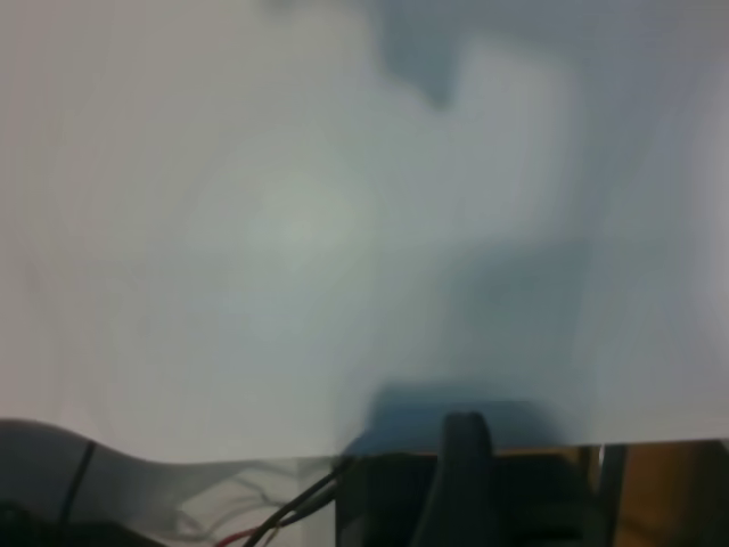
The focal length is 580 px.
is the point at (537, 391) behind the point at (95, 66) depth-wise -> Yep.
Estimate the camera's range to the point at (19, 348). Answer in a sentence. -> From the viewpoint of this photo, the point at (19, 348) is 26.8 cm away.
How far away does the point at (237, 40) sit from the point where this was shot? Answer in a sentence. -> The camera is separated from the point at (237, 40) by 23.2 cm.
